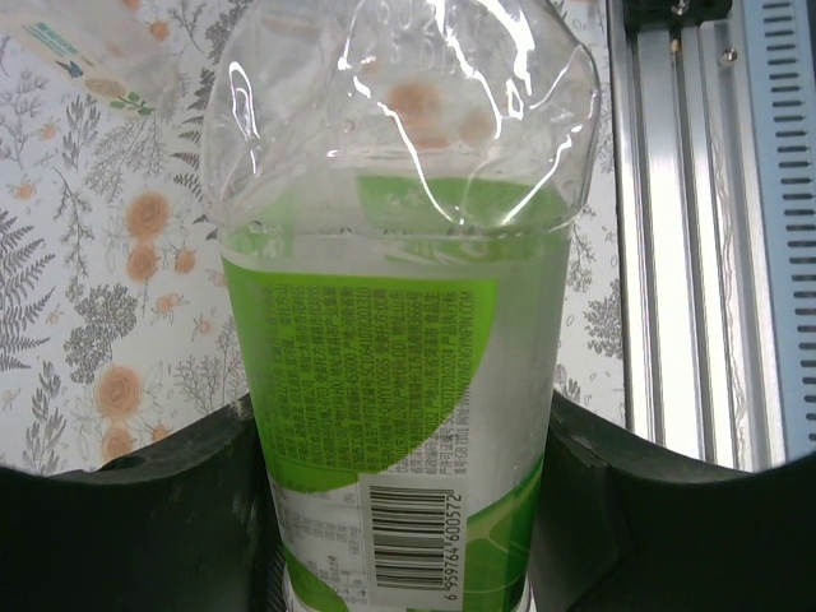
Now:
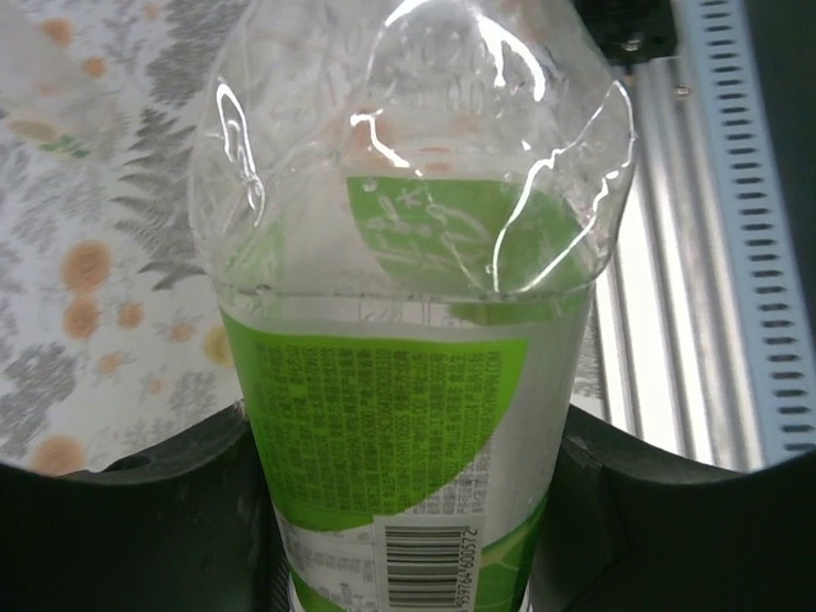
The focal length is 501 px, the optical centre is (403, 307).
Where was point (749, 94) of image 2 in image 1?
[801, 59]
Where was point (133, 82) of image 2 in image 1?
[194, 44]
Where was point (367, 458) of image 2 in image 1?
moved
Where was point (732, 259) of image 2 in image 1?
[766, 228]
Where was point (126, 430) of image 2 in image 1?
[179, 364]
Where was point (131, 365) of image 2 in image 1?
[185, 306]
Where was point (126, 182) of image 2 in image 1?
[185, 139]
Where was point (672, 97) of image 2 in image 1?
[719, 62]
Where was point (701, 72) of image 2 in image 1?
[750, 36]
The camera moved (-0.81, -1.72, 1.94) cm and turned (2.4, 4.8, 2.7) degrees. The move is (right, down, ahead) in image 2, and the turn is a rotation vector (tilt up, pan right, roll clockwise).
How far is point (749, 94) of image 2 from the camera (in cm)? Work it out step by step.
In image 1: (801, 59)
Lens distortion: small
With the camera's turn undone = (801, 59) rotated by (-2.4, -4.8, -2.7) degrees = (720, 82)
Shift in x = 720 - 749 = -29 px
Pixels from centre = 720 - 403 = 317 px
Depth = (focal length * move right - pixels from centre * move ahead) / shift = (501 * (-0.81) - 317 * 1.94) / (-29) = (-405.81 - 614.98) / (-29) = -1020.79 / (-29) = 35.2 cm
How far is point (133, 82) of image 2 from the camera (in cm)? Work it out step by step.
In image 1: (194, 44)
Lens distortion: small
With the camera's turn undone = (194, 44) rotated by (-2.4, -4.8, -2.7) degrees = (136, 72)
Shift in y = 72 - 82 = -10 px
Pixels from centre = 72 - 307 = -235 px
Depth = (focal length * move down - pixels from centre * move ahead) / shift = (501 * (-1.72) - (-235) * 1.94) / (-10) = (-861.72 - (-455.9)) / (-10) = -405.82 / (-10) = 40.6 cm
